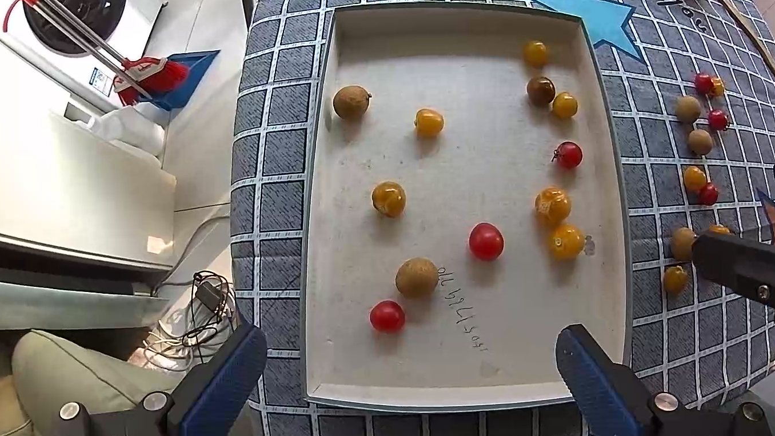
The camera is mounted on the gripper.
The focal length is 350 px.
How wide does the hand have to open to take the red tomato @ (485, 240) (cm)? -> 2 cm
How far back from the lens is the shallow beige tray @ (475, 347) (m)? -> It's about 0.22 m away.
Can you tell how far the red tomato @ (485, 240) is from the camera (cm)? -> It's roughly 21 cm from the lens.
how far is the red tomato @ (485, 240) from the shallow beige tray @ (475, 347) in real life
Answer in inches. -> It comes to 3 in.
